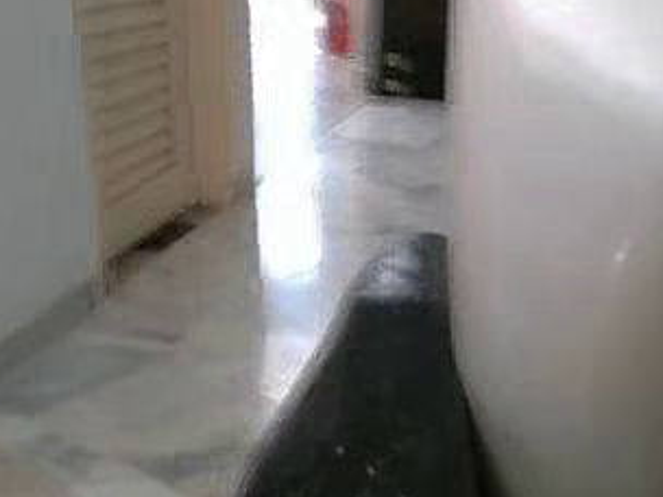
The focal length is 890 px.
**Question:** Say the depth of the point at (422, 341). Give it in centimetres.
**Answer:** about 6.5 cm

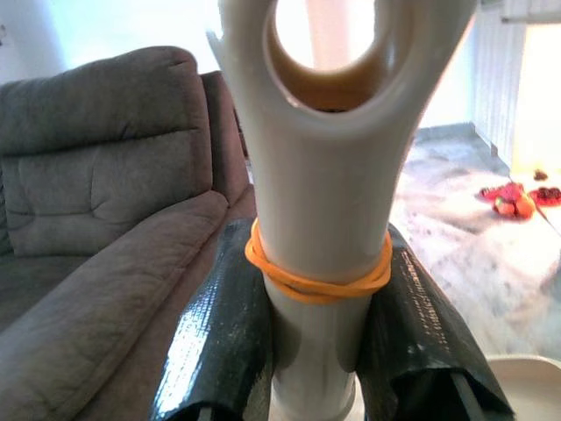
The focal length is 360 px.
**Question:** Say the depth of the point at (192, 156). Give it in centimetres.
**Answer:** about 93.0 cm

